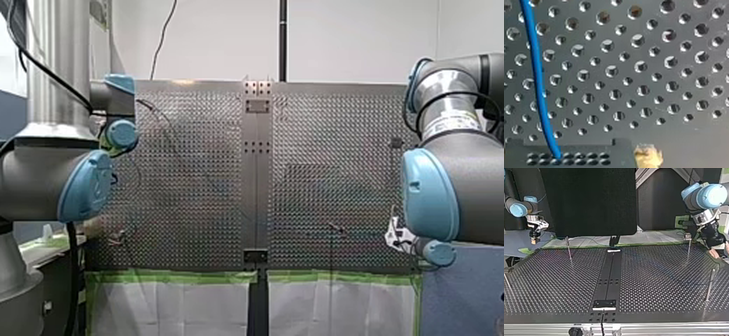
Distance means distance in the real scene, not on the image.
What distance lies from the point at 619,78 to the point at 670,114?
0.167 feet

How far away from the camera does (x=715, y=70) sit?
283 millimetres

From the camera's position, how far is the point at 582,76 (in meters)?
0.281

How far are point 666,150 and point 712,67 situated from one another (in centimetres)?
7.9

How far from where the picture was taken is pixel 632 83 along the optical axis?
283 mm

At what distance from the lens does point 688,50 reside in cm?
27.2

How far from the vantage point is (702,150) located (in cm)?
32.3

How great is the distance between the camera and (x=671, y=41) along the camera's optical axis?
0.267 metres

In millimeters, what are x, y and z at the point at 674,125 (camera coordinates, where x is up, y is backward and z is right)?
(-32, -307, 43)

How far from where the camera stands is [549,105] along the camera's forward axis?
28.9cm

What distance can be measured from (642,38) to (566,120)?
0.283ft

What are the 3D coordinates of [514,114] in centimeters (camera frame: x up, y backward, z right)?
(-2.3, -29.1, -7.7)

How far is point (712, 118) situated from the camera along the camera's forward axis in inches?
12.01

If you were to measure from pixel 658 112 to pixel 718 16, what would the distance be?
80 millimetres

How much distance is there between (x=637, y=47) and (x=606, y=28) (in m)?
0.026

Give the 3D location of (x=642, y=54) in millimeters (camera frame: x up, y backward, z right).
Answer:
(20, -271, 17)

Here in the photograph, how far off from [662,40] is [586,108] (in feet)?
0.243

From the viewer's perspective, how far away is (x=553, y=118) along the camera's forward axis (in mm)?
295
